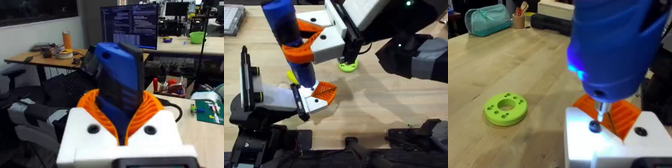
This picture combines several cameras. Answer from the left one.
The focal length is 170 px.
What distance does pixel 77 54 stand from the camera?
201.1cm

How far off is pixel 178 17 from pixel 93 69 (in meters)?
4.58

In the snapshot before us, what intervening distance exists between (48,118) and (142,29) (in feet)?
3.95

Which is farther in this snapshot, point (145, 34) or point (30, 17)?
point (30, 17)

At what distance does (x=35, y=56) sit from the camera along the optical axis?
204.7 centimetres

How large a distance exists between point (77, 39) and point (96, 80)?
2521 mm

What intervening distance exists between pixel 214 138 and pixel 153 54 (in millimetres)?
1564

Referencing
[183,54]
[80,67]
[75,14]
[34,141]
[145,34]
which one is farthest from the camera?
[75,14]

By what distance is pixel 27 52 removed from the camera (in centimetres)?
228.6

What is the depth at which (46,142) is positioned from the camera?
1.526 feet

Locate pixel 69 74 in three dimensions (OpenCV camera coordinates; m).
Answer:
(-0.301, -0.065, 1.214)

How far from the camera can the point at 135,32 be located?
1.47 m

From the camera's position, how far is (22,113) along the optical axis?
46.7 centimetres

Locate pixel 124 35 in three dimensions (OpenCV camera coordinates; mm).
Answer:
(118, -444, 1559)

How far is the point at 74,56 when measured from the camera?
1953 millimetres

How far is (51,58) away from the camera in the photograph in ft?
6.37

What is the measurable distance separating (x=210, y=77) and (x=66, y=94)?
5.861ft

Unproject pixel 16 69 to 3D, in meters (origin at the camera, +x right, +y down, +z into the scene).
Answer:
(-1.111, -0.172, 2.013)

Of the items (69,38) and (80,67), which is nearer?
(80,67)

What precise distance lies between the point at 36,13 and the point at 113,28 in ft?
4.90

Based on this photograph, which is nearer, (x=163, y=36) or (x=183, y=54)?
(x=183, y=54)

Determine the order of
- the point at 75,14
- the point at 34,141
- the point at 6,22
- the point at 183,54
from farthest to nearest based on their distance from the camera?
the point at 75,14
the point at 6,22
the point at 183,54
the point at 34,141

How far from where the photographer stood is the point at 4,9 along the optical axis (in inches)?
82.53
